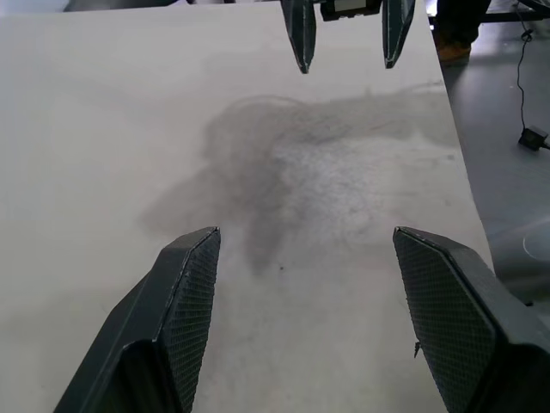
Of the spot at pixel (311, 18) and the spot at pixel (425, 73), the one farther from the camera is the spot at pixel (425, 73).
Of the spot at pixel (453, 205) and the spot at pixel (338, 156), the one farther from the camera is the spot at pixel (338, 156).
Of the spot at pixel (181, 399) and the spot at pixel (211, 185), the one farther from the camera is the spot at pixel (211, 185).
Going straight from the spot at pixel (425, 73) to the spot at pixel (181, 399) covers 42.8 cm.
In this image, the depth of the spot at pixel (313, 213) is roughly 27.6 cm.
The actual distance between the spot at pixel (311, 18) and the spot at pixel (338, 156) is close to 15.4 cm.
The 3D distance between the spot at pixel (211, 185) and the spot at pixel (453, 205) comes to 20.7 cm.
